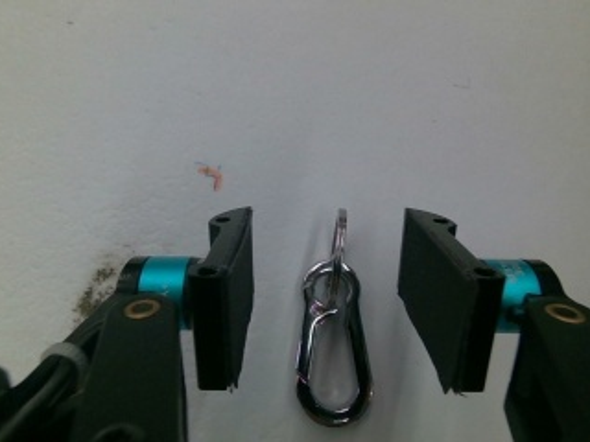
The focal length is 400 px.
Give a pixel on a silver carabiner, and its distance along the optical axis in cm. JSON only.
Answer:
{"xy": [334, 354], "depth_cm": 12.3}

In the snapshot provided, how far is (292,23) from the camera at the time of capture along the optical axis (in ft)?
0.54

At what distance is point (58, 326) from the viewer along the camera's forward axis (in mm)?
128

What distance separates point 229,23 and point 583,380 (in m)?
0.17

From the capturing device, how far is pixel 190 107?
6.02 inches

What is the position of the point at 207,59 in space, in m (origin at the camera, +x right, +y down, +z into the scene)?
(-0.035, -0.065, 0.160)

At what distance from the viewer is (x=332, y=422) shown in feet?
0.38

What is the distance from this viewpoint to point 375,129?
15.1 centimetres

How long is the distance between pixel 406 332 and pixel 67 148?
138 mm

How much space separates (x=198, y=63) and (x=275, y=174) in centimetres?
5.8

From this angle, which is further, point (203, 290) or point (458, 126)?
point (458, 126)

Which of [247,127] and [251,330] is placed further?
[247,127]

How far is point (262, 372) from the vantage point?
0.12 metres

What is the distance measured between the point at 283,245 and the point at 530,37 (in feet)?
0.44

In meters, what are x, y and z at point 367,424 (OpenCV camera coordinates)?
(0.022, 0.062, 0.121)

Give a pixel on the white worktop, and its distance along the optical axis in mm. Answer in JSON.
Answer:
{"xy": [360, 111], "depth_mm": 153}

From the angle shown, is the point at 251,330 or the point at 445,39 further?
the point at 445,39

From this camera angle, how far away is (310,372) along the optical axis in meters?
0.12

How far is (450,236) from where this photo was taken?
0.09 metres
